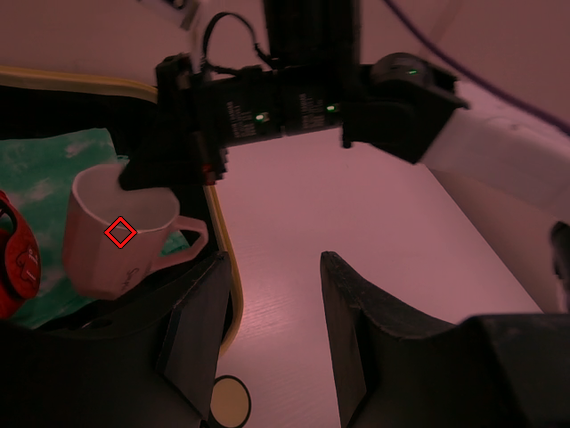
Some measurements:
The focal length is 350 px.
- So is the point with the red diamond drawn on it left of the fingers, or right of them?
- left
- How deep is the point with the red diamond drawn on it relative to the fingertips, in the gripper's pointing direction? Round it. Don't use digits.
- seven centimetres
